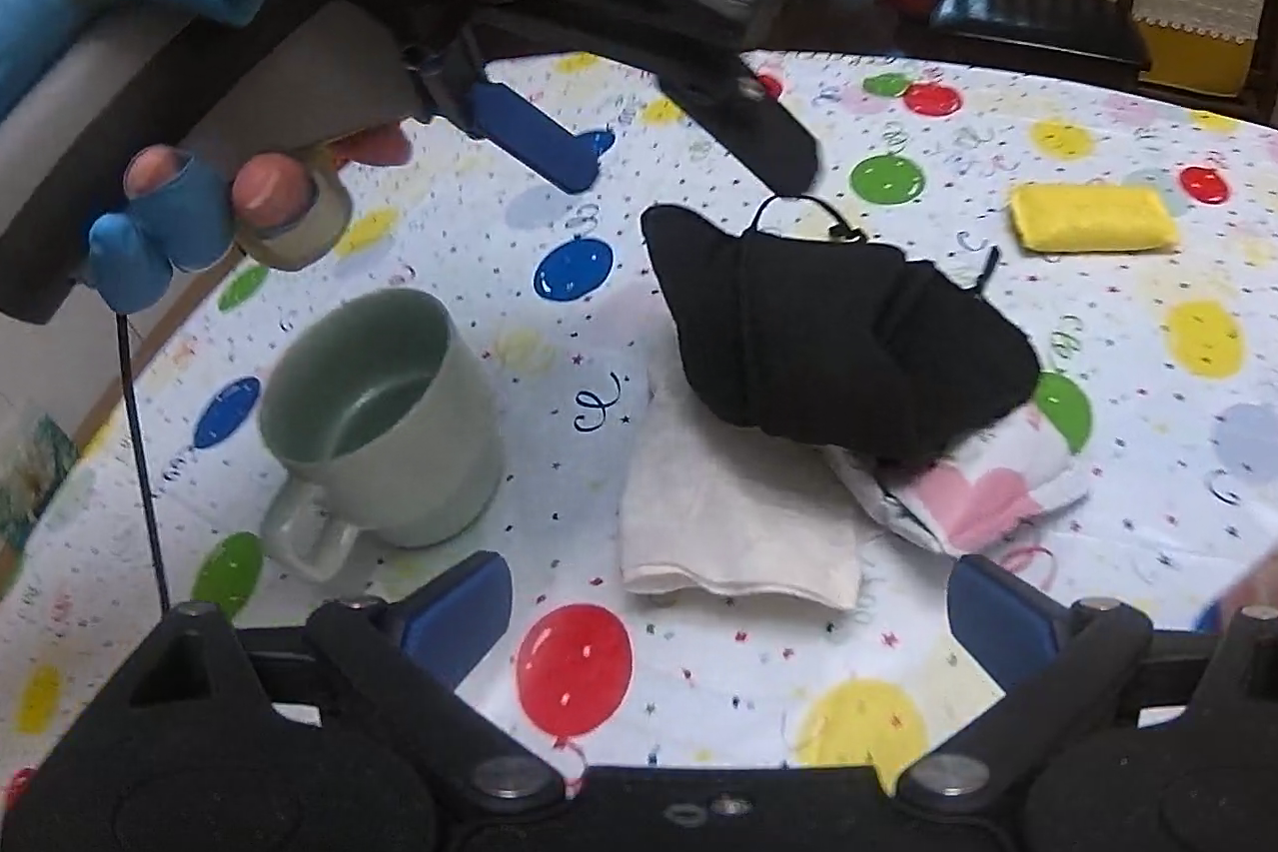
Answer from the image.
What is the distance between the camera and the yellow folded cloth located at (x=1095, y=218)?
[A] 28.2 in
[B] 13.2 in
[B] 13.2 in
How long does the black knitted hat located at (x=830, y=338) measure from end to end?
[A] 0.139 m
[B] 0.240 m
[A] 0.139 m
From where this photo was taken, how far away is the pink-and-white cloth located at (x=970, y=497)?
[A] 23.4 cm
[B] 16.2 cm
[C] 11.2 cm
[A] 23.4 cm
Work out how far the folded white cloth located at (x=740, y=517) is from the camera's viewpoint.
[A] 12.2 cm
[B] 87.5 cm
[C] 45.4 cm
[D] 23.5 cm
[D] 23.5 cm
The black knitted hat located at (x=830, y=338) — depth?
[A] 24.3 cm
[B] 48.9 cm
[A] 24.3 cm
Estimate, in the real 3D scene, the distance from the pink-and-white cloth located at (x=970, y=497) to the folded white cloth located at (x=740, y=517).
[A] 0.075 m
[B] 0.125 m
[A] 0.075 m
